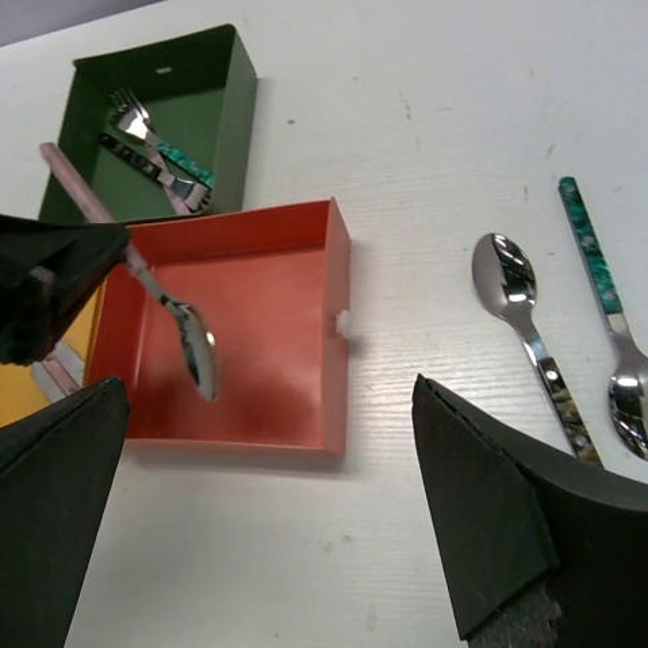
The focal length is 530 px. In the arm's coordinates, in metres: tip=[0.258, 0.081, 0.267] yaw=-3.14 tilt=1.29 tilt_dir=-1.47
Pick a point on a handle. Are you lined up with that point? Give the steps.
Handle: at (583, 232)
Spot straight below the gripper: (398, 485)
Error right in the image ≈ 0.148 m
Error up in the image ≈ 0.174 m
Image right, in the arm's axes = (cos(yaw), sin(yaw)) = (cos(-3.14), sin(-3.14)) = (-1.000, -0.002)
Image up, in the arm's axes = (-sin(yaw), cos(yaw)) = (0.002, -1.000)
Move = error right × image right + error up × image up = 0.148 × (-1.000, -0.002) + 0.174 × (0.002, -1.000) = (-0.148, -0.174) m
New position = tip + move = (0.258, 0.081) + (-0.148, -0.174) = (0.110, -0.093) m
Distance to move = √((-0.148)² + (-0.174)²) = 0.228 m
Lined up (within 0.02 m)? 0.228 ≥ 0.02, so no
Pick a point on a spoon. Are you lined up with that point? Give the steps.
Spoon: at (502, 272)
Spot straight below the gripper: (398, 485)
Error right in the image ≈ 0.087 m
Error up in the image ≈ 0.143 m
Image right, in the arm's axes = (cos(yaw), sin(yaw)) = (cos(-3.14), sin(-3.14)) = (-1.000, -0.002)
Image up, in the arm's axes = (-sin(yaw), cos(yaw)) = (0.002, -1.000)
Move = error right × image right + error up × image up = 0.087 × (-1.000, -0.002) + 0.143 × (0.002, -1.000) = (-0.087, -0.143) m
New position = tip + move = (0.258, 0.081) + (-0.087, -0.143) = (0.171, -0.062) m
Distance to move = √((-0.087)² + (-0.143)²) = 0.167 m
Lined up (within 0.02 m)? 0.167 ≥ 0.02, so no
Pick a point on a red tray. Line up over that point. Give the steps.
Red tray: at (265, 272)
Spot straight below the gripper: (398, 485)
Error right in the image ≈ -0.102 m
Error up in the image ≈ 0.181 m
Image right, in the arm's axes = (cos(yaw), sin(yaw)) = (cos(-3.14), sin(-3.14)) = (-1.000, -0.002)
Image up, in the arm's axes = (-sin(yaw), cos(yaw)) = (0.002, -1.000)
Move = error right × image right + error up × image up = -0.102 × (-1.000, -0.002) + 0.181 × (0.002, -1.000) = (0.102, -0.181) m
New position = tip + move = (0.258, 0.081) + (0.102, -0.181) = (0.360, -0.100) m
Distance to move = √(0.102² + (-0.181)²) = 0.208 m
Lined up before the move (within 0.02 m)? 0.208 ≥ 0.02, so no
